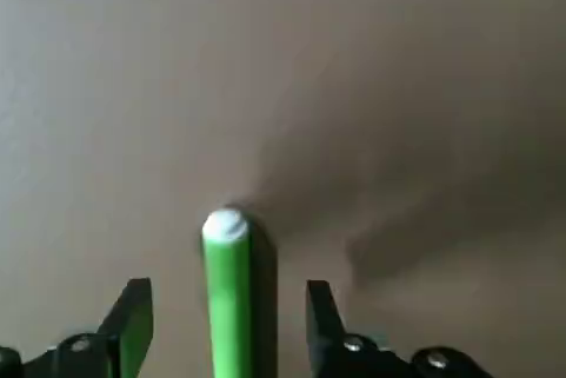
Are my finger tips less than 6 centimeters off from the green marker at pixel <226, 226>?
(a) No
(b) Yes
b
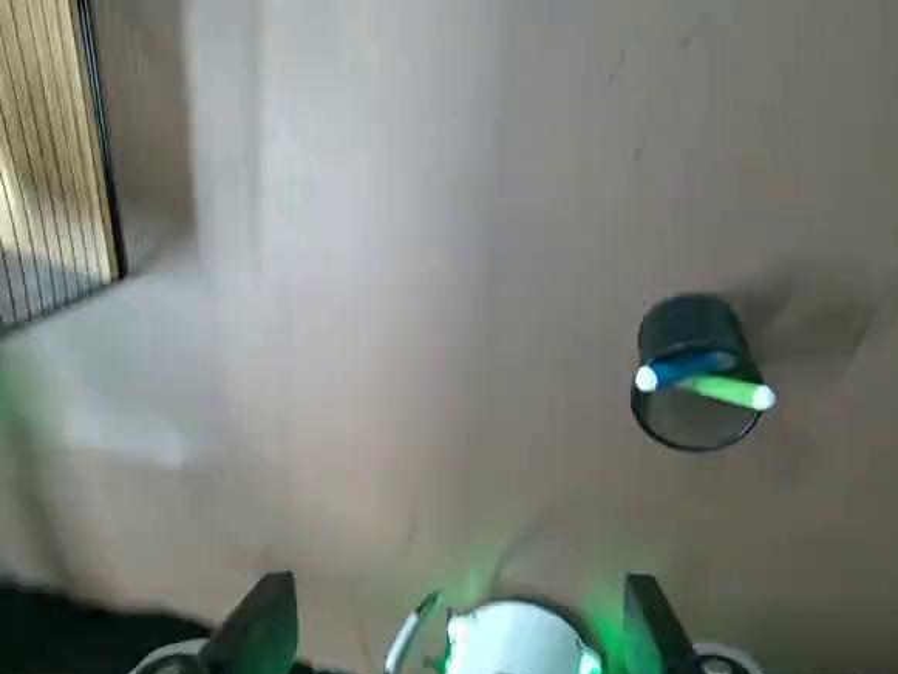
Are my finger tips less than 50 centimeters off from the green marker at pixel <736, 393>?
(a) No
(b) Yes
b
